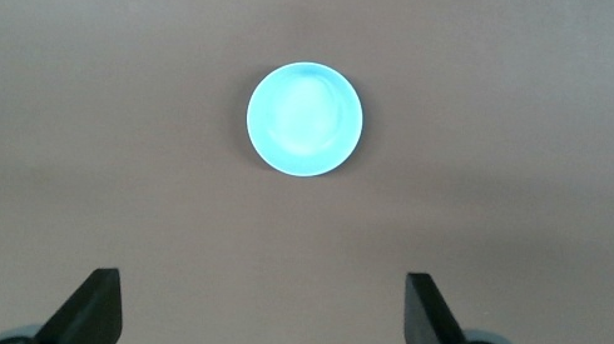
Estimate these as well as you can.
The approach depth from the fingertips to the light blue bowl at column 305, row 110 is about 38.4 cm.
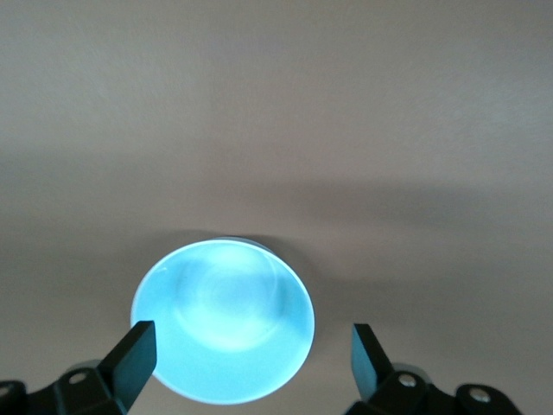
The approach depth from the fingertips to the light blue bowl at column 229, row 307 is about 9.6 cm.
